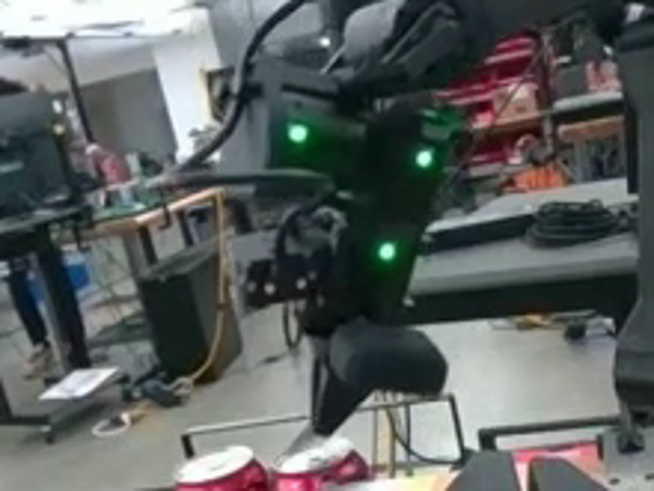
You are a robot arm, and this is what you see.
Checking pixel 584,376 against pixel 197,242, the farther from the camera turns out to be pixel 197,242.
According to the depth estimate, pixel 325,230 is 2 feet from the camera.
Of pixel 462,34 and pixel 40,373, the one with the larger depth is pixel 40,373.
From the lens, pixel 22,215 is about 14 feet away.
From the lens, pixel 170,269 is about 15 feet away.
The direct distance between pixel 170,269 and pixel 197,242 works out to 2 feet.
